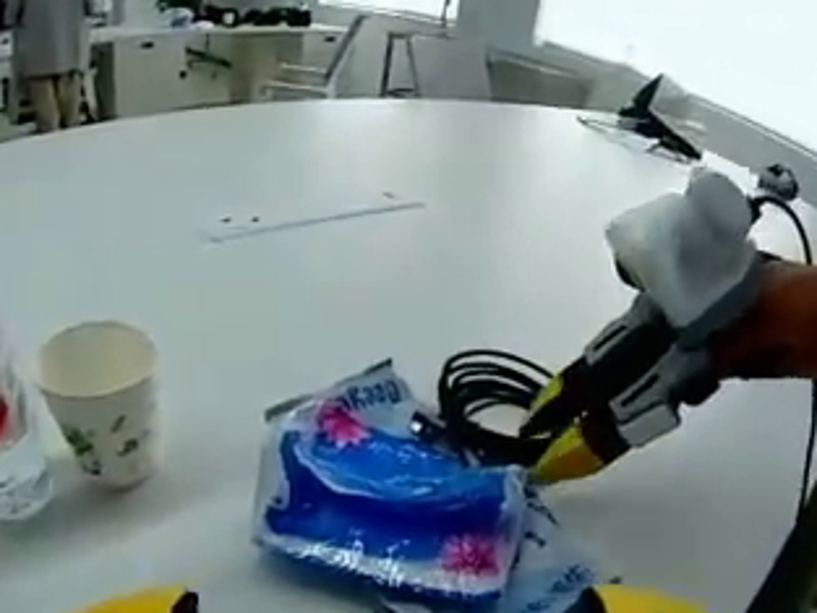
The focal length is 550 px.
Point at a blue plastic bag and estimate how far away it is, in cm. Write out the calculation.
Pixel: (369, 504)
Opposite edges: (271, 441), (523, 519)
Span in pixels = √((523 − 271)² + (519 − 441)²) = 264 px
True span ≈ 13.9 cm
Distance from the camera = focal length × true span ÷ span in pixels = 550 × 13.9 ÷ 264 = 29.0 cm
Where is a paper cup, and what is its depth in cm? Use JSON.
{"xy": [103, 413], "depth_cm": 25.3}
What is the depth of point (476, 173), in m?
0.861
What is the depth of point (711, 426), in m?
0.419
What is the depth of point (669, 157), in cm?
135.7
